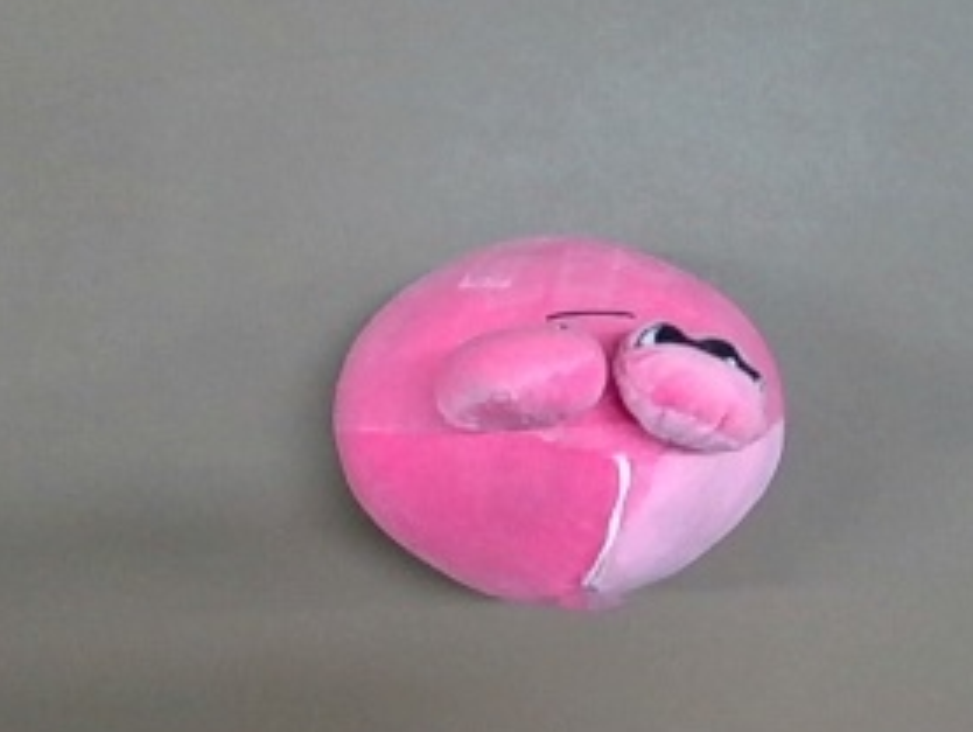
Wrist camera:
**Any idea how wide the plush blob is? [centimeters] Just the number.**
15.9

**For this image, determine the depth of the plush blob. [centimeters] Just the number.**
46.4

